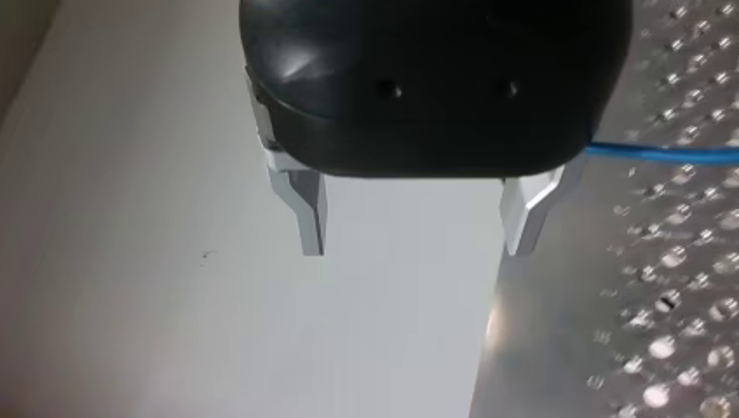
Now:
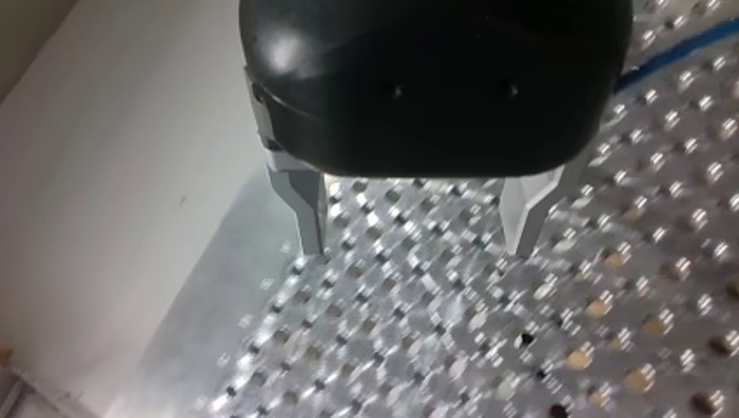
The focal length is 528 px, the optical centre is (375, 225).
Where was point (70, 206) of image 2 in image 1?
[79, 280]
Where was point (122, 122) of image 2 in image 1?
[117, 182]
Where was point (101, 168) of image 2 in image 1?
[105, 234]
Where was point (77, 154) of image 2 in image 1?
[74, 222]
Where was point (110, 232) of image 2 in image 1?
[131, 302]
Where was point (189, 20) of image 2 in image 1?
[166, 62]
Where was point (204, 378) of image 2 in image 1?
out of view
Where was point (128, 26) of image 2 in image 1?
[99, 77]
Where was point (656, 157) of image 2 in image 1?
out of view
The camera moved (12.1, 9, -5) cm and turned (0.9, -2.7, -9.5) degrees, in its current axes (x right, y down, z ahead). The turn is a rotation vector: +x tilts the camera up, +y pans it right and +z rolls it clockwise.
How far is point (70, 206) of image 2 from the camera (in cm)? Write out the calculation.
In image 1: (79, 280)
Lens distortion: small
Without the rotation = (79, 280) rotated by (-0.9, 2.7, 9.5) degrees = (105, 240)
Disparity in x = 105 - 70 = 35 px
Pixels from centre = 105 - 375 = -270 px
Depth = (focal length × move right - pixels from centre × move ahead) / disparity = (528 × 12.1 - (-270) × (-5)) / 35 = (6388.8 - 1350) / 35 = 5038.8 / 35 = 144.0 cm
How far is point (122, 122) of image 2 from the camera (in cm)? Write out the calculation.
In image 1: (117, 182)
Lens distortion: small
Without the rotation = (117, 182) rotated by (-0.9, 2.7, 9.5) degrees = (157, 152)
Disparity in x = 157 - 122 = 35 px
Pixels from centre = 157 - 375 = -218 px
Depth = (focal length × move right - pixels from centre × move ahead) / disparity = (528 × 12.1 - (-218) × (-5)) / 35 = (6388.8 - 1090) / 35 = 5298.8 / 35 = 151.4 cm
